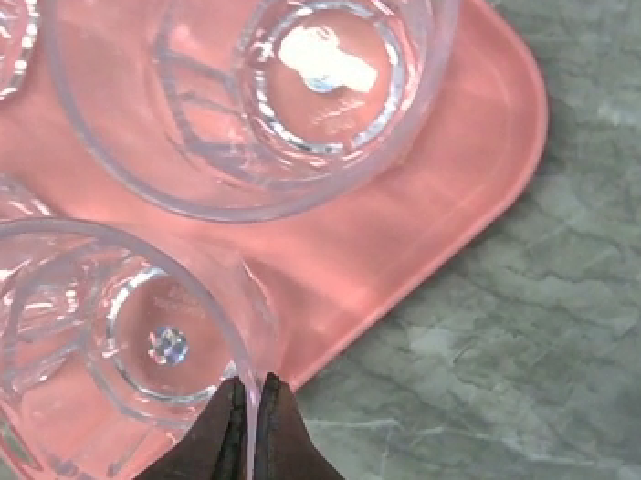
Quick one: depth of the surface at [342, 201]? approximately 0.227 meters
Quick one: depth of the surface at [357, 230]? approximately 0.226 meters
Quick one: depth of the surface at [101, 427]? approximately 0.248 meters
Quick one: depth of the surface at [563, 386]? approximately 0.217 meters
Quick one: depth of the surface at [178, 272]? approximately 0.237 meters
